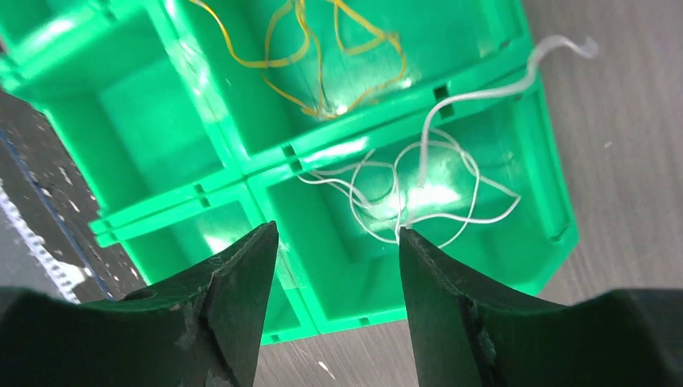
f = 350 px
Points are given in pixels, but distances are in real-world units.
Question: How far off is the spot at (x=305, y=239) from the spot at (x=407, y=181)?
Answer: 92 mm.

Question: Not the pixel distance, the real one: how far is the spot at (x=618, y=83) from the spot at (x=134, y=94)?
Answer: 366 mm.

Question: Can you see whether the spot at (x=527, y=233) or the spot at (x=407, y=181) is farther from the camera?
Answer: The spot at (x=407, y=181).

Question: Estimate how far from the lens the spot at (x=439, y=137) is.
Answer: 254 mm.

Question: Quick one: depth of the spot at (x=618, y=83)?
Answer: 221 mm.

Question: Compute the depth of the spot at (x=134, y=94) in camera coordinates.
Answer: 299 mm.

Question: Distance of the spot at (x=651, y=272) relative to the spot at (x=439, y=137)?
Answer: 186 mm.

